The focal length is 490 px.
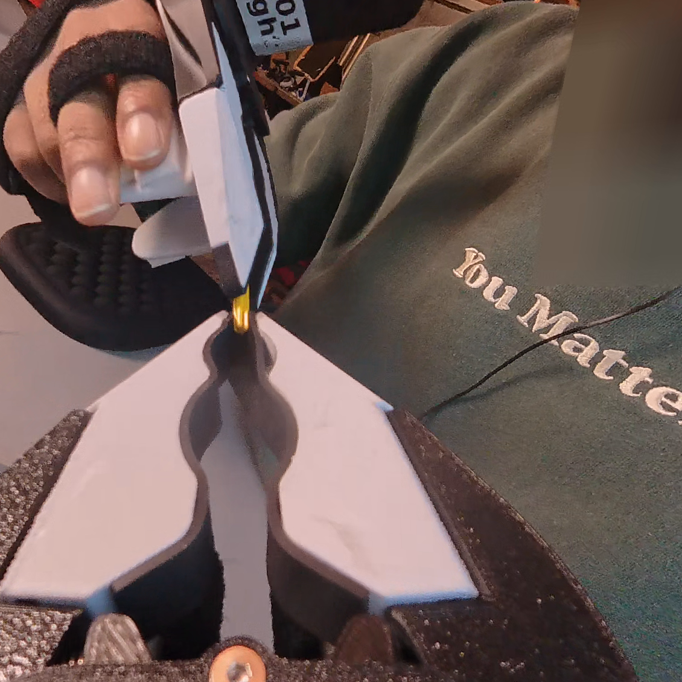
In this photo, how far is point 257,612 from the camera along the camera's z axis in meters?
0.219

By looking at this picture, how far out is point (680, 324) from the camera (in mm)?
226

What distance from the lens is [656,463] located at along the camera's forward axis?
0.695 ft

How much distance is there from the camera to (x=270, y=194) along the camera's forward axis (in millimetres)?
211

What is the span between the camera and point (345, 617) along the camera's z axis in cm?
6.7

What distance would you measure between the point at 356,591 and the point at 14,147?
0.209 meters

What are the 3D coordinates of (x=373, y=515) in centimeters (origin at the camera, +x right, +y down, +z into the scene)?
(0.4, 2.7, 7.6)

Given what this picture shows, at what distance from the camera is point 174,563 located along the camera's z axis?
2.49 inches

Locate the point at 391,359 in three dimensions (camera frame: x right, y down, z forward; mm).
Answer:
(25, 11, 286)

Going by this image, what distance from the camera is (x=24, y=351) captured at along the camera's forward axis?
0.246m

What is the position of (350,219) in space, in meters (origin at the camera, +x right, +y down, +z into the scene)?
(0.003, -0.093, 0.393)

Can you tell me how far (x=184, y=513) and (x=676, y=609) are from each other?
20.4 centimetres

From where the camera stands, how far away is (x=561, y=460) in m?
0.226

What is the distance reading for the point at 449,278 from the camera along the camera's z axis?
0.286m
